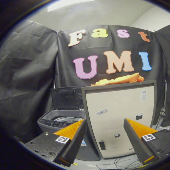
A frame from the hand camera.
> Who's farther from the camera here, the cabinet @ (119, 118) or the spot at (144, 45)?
It's the spot at (144, 45).
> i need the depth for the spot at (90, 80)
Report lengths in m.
I'd say 0.887m.
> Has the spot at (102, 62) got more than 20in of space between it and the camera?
yes
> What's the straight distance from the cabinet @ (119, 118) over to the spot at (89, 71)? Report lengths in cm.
Somewhere around 67.3cm.
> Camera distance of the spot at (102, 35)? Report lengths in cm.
Roughly 80.4cm from the viewpoint.
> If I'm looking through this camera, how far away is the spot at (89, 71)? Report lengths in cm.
Depth: 87.7cm.
